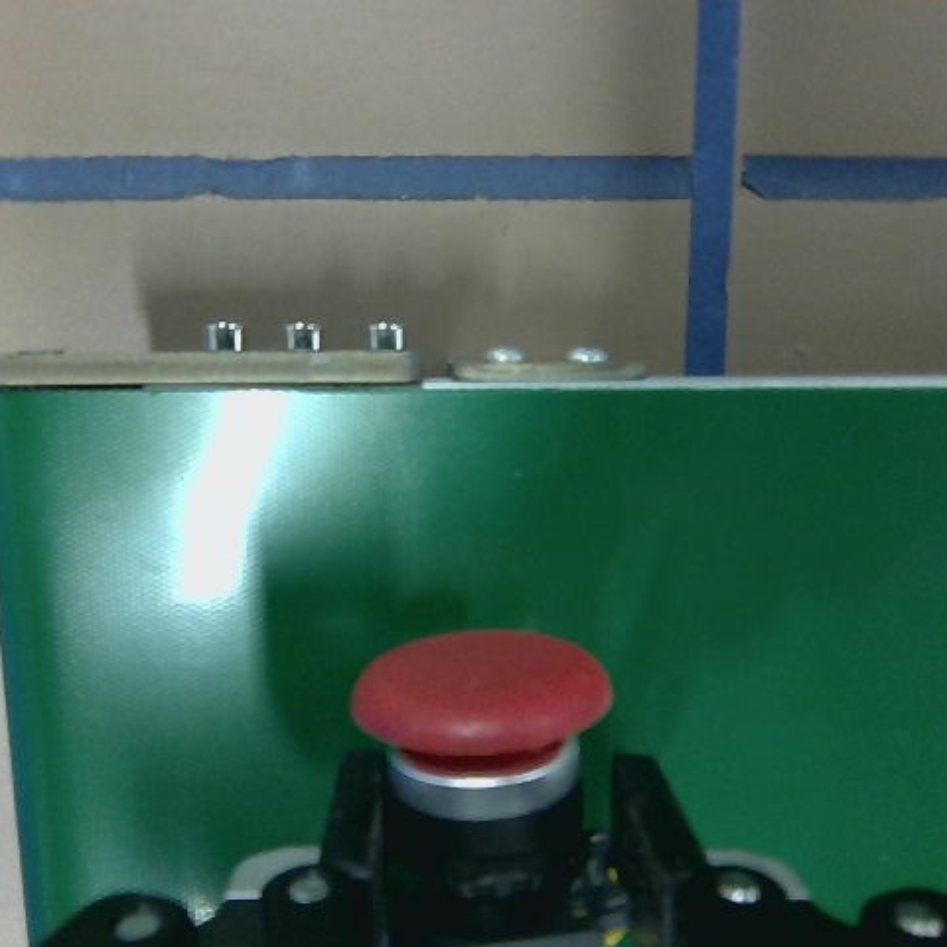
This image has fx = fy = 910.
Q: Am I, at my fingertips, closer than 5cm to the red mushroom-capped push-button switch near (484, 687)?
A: yes
